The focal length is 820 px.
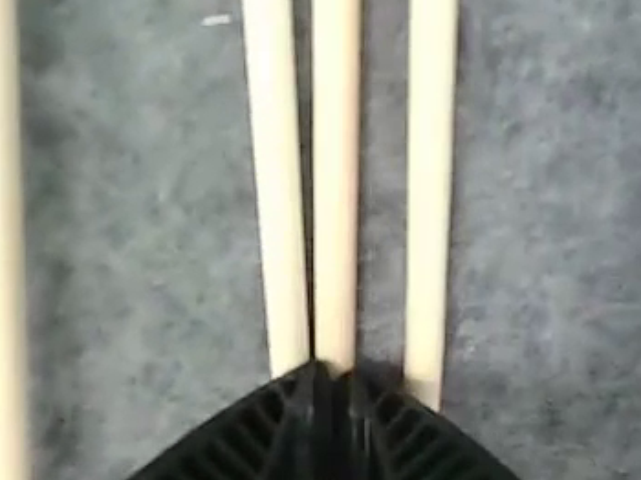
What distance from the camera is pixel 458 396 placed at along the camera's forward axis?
11.8 cm

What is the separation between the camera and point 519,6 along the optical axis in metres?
0.10

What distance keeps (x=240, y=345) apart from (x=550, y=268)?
44mm

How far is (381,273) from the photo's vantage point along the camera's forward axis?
0.11m

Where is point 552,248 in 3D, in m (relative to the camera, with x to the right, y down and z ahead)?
(0.031, 0.001, 0.109)

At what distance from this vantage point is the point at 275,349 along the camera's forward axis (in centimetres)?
11.5

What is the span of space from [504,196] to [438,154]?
11 mm

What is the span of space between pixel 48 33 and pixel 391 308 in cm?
5.5

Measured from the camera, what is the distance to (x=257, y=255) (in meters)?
0.11

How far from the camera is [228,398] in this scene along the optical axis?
0.12 m

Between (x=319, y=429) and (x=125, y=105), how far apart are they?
0.05 meters

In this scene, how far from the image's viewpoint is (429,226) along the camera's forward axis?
0.349 ft

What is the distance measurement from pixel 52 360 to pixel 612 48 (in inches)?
3.33

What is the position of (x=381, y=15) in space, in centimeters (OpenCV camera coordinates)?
(0.7, -2.7, 9.9)

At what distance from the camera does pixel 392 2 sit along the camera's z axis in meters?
0.10

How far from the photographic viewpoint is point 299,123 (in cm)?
10.7

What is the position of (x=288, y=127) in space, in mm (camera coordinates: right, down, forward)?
(-4, -14, 102)
